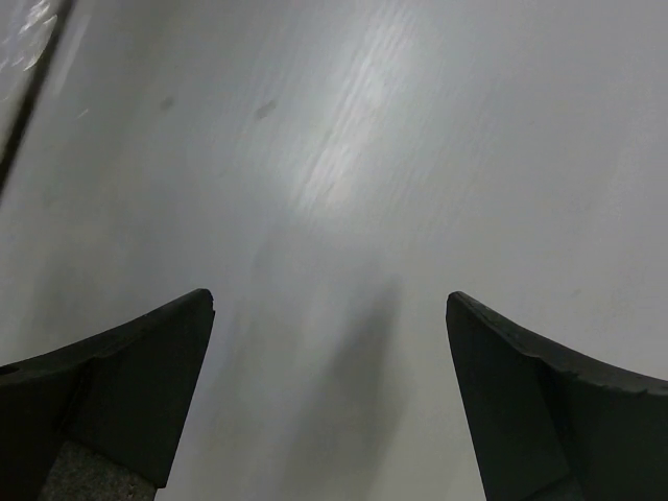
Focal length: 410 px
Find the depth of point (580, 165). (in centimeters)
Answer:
20.7 cm
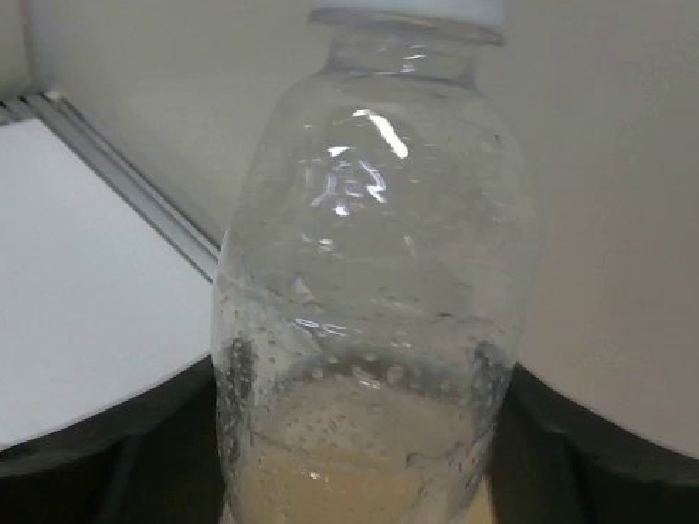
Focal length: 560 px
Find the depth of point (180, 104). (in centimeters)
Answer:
67.8 cm
